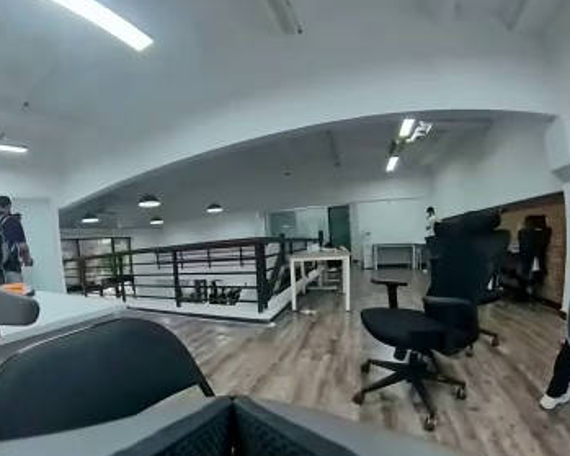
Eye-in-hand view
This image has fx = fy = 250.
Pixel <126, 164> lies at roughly 3.5 m from the camera.
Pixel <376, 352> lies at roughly 1.9 m from the camera.
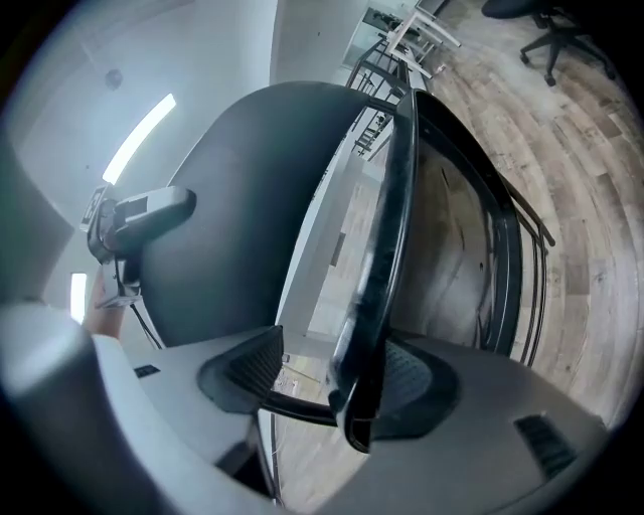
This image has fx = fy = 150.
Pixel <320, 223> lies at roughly 0.3 m from the camera.
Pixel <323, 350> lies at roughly 0.3 m from the camera.
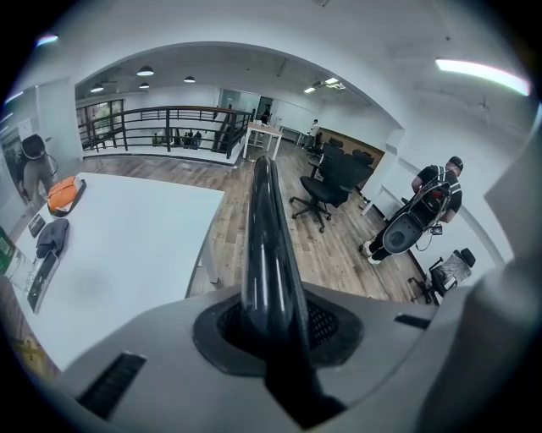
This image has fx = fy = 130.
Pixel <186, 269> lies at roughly 0.2 m from the camera.
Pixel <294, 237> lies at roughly 1.4 m from the camera.
